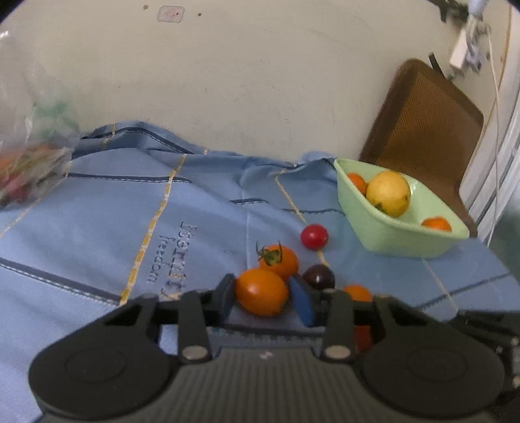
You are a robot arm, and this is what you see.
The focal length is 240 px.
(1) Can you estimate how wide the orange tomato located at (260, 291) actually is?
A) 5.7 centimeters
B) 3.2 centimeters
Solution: B
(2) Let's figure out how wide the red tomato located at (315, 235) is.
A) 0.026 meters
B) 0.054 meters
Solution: A
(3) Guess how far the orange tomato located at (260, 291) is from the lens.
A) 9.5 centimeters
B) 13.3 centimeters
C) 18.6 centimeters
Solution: B
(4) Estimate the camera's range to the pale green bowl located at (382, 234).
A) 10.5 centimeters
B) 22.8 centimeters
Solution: B
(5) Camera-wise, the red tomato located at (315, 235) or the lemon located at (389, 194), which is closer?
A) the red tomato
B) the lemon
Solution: A
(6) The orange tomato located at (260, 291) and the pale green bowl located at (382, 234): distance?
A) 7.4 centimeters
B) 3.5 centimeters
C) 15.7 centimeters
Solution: C
